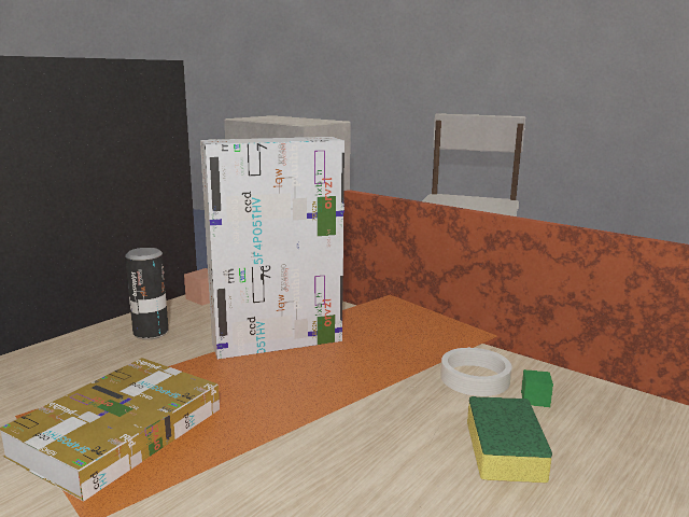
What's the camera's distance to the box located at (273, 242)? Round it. 83cm
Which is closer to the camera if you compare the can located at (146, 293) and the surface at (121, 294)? the can located at (146, 293)
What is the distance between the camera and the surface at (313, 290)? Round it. 88cm
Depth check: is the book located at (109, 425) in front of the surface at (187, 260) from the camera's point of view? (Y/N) Y
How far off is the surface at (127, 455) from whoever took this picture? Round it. 61cm
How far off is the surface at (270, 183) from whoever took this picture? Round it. 81cm
